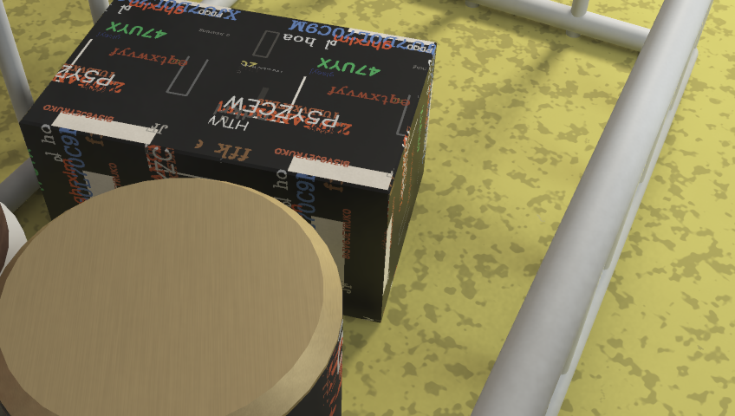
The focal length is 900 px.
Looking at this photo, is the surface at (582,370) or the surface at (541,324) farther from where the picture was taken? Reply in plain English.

Farther: the surface at (582,370)

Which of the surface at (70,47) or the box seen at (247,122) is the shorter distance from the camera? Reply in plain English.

The box seen at (247,122) is closer to the camera.

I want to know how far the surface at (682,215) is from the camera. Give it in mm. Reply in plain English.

Estimated at 357 mm.

